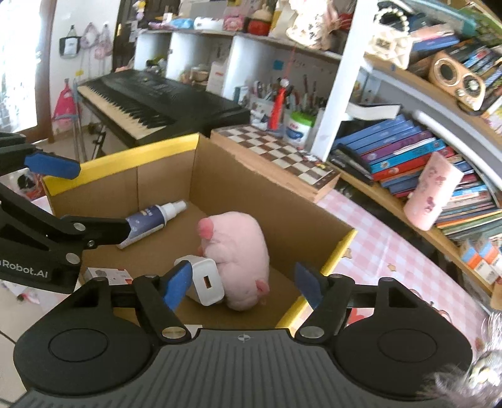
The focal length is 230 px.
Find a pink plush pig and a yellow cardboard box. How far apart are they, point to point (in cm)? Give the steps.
Pink plush pig: at (235, 245), depth: about 22.9 cm
Yellow cardboard box: at (125, 154), depth: about 22.9 cm
Offset across the image: about 15.5 cm
Depth offset = 22.9 - 22.9 = 0.0 cm
Distance = sqrt(offset across the image^2 + depth offset^2) = sqrt(15.5^2 + 0.0^2) = 15.5 cm
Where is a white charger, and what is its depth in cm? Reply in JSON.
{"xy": [205, 282], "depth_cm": 20.6}
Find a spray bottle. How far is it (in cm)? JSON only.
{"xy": [150, 219], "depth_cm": 27.9}
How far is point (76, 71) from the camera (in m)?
1.512
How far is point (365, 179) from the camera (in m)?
0.507
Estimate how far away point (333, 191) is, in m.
0.511
